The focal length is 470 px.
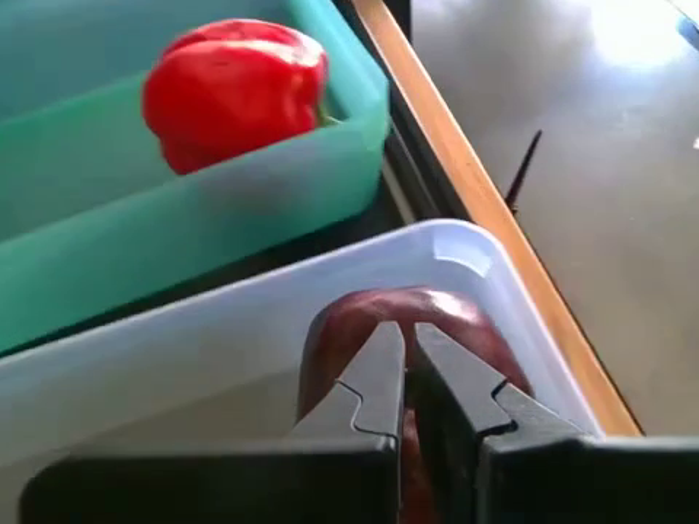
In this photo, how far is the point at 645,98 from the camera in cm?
142.3

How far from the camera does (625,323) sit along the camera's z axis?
107.0 cm

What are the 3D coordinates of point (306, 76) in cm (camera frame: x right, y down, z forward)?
(-1.7, -7.7, 19.6)

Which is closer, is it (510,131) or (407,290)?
(407,290)

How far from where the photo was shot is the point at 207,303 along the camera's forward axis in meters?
0.15

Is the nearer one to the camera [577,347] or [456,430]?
[456,430]

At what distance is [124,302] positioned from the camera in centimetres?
22.2

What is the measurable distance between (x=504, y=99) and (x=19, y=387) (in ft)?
5.18

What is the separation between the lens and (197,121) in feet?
0.66

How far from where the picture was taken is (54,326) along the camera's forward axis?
217 millimetres

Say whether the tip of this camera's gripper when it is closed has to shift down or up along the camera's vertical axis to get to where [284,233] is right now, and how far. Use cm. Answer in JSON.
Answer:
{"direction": "up", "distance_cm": 3.2}

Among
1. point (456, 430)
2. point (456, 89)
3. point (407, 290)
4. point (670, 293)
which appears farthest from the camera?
point (456, 89)

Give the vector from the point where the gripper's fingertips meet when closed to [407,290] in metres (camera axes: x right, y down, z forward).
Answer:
(0.001, -0.011, 0.023)

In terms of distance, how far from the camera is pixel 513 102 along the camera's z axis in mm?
1488

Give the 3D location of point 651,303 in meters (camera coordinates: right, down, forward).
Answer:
(0.718, 0.099, 1.084)

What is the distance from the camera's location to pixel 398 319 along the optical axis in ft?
0.40

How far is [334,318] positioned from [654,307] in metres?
1.20

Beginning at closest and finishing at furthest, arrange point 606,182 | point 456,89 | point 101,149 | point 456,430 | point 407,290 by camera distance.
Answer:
point 456,430, point 407,290, point 101,149, point 606,182, point 456,89

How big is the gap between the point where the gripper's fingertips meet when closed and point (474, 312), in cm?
2.5

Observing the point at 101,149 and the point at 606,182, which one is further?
the point at 606,182

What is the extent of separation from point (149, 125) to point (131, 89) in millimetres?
119

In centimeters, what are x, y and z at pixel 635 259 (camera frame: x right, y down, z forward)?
(71.9, -0.5, 114.9)

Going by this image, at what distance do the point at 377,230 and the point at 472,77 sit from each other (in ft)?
5.01

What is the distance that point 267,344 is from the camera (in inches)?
7.08

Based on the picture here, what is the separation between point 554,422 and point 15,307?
20.9 cm

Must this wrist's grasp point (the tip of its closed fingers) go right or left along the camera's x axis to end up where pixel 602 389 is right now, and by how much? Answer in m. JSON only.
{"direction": "right", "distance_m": 0.078}

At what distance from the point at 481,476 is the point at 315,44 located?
19.5 centimetres
